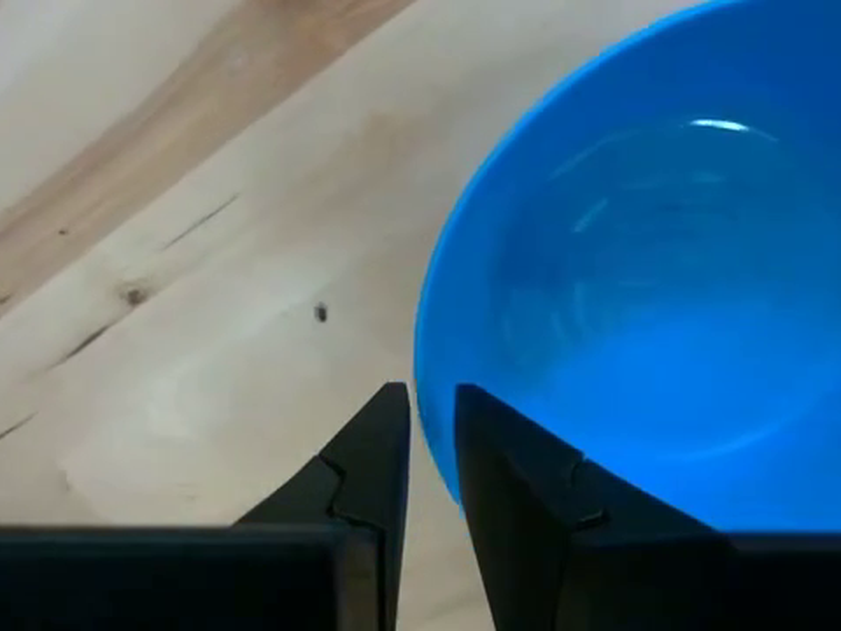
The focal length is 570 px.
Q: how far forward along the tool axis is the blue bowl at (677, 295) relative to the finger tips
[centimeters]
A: The blue bowl at (677, 295) is 3.6 cm ahead.
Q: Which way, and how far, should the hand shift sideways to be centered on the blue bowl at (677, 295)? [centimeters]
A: Looks like 6.2 cm to the right.
